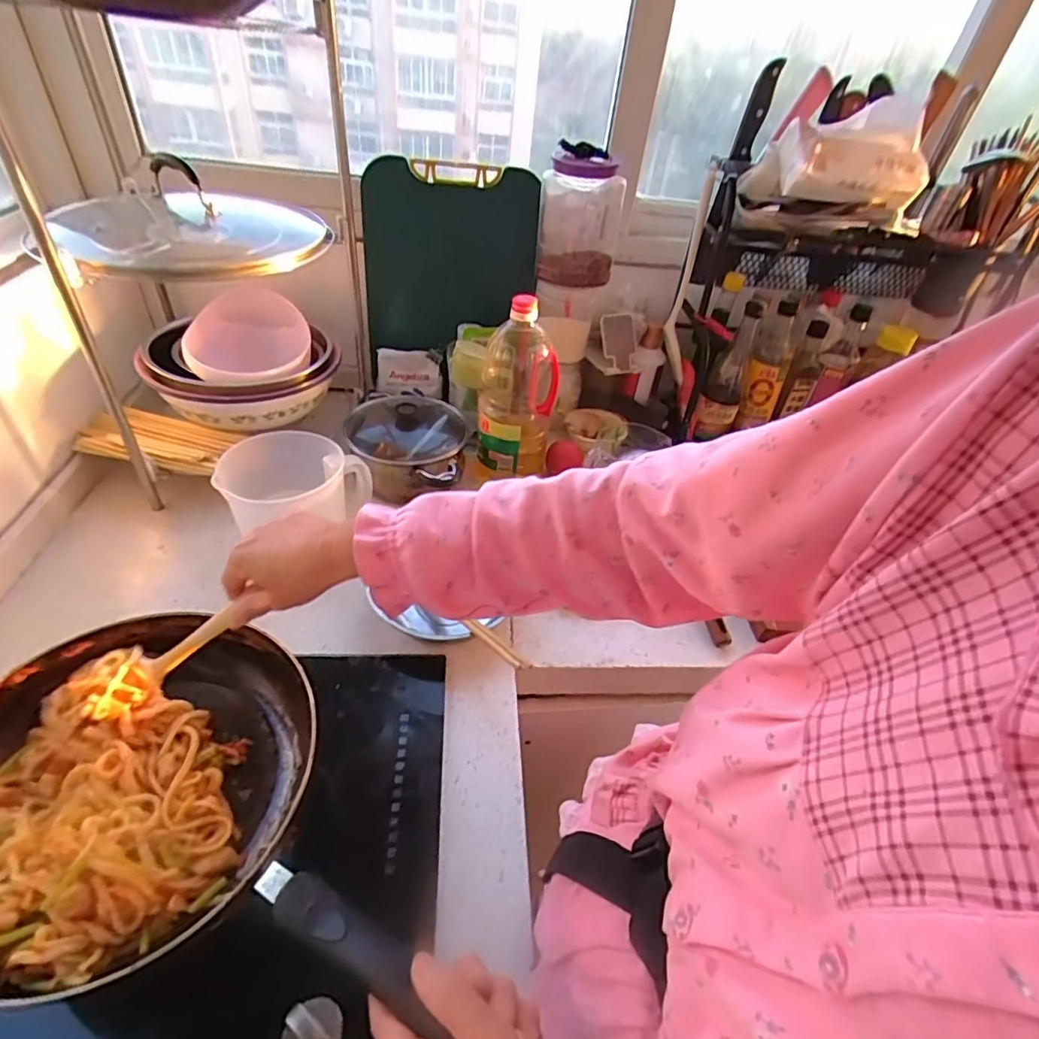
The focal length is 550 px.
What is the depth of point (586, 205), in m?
0.80
